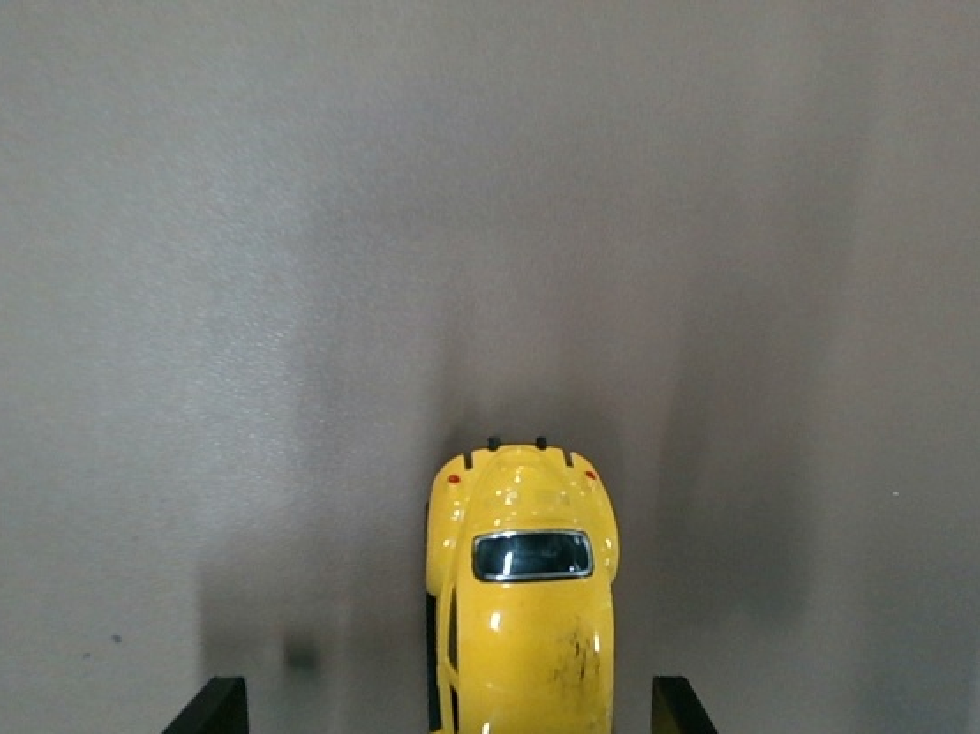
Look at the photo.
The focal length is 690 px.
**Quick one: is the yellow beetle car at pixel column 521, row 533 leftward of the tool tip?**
no

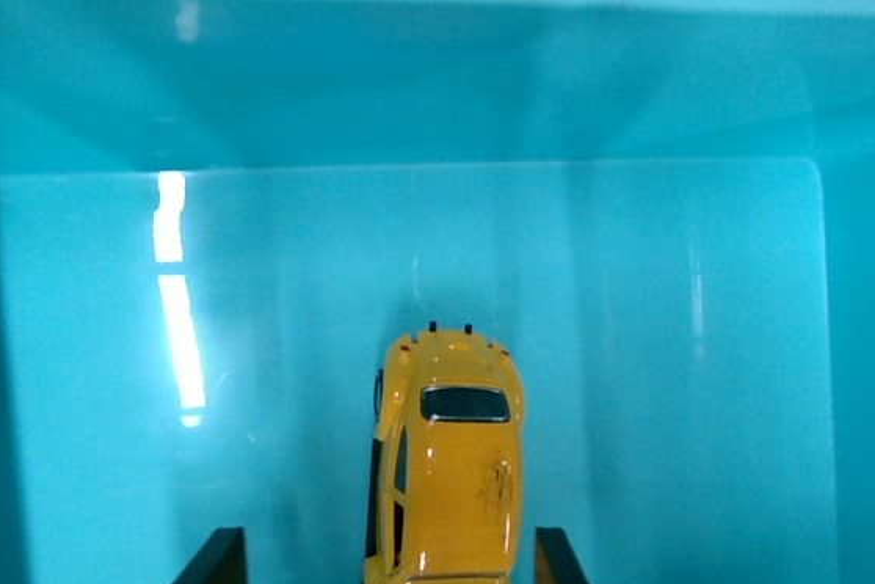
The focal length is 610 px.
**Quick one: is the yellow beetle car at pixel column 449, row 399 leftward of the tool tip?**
no

